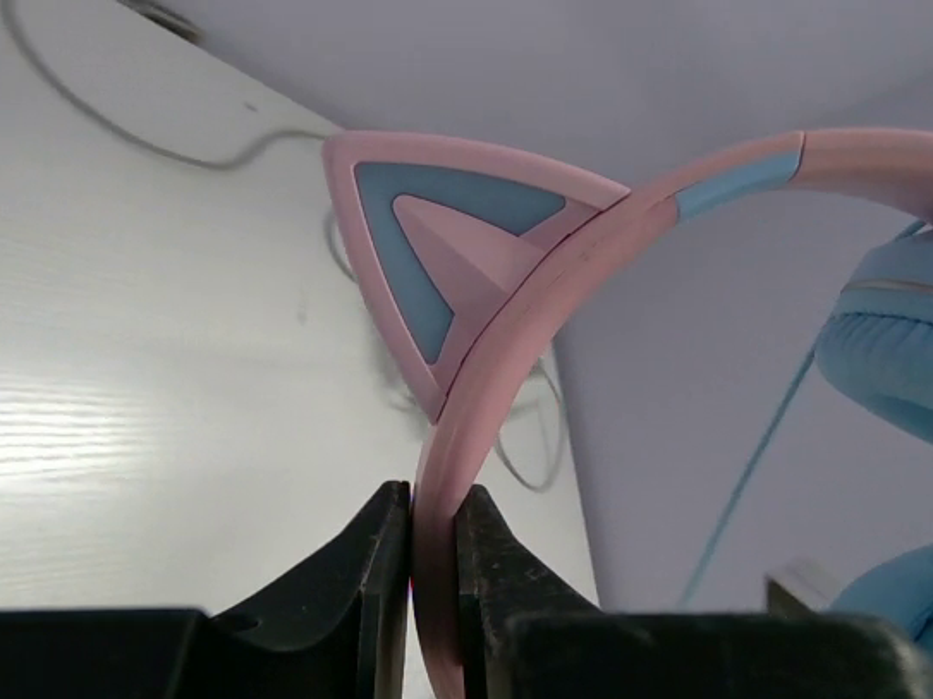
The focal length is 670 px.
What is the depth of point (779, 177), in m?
0.116
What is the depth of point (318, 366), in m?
0.509
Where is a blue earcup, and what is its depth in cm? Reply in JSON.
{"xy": [911, 342], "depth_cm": 12.8}
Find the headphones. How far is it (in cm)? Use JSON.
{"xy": [480, 244], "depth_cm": 11.8}
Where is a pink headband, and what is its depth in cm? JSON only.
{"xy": [511, 296], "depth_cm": 11.9}
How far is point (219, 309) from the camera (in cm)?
44.1
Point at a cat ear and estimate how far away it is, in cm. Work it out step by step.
Position in the image: (445, 218)
Opposite edges: (332, 138), (513, 291)
Size in pixels = sqrt((513 - 332)**2 + (291 - 138)**2) = 237 px
Real size ~ 4.0 cm
Depth = focal length * real size / size in pixels = 670 * 4.0 / 237 = 11.3 cm
